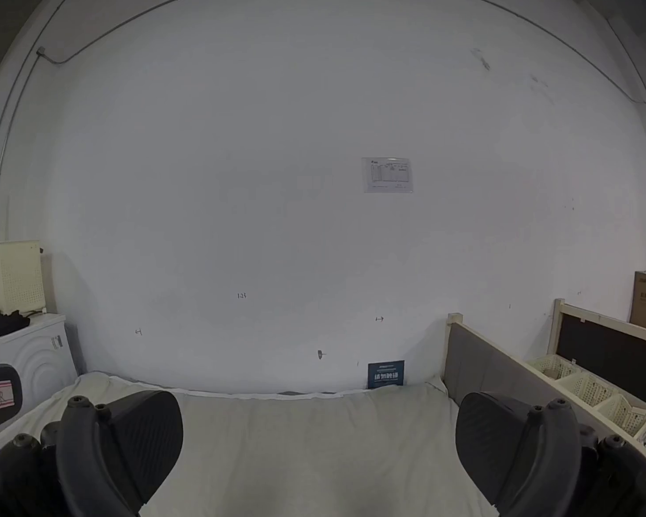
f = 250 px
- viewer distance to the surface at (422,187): 1054 millimetres.
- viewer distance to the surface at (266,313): 1067 millimetres.
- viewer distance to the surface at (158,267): 1052 millimetres.
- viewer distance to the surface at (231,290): 1061 millimetres.
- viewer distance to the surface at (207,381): 1077 millimetres.
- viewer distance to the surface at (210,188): 1039 millimetres.
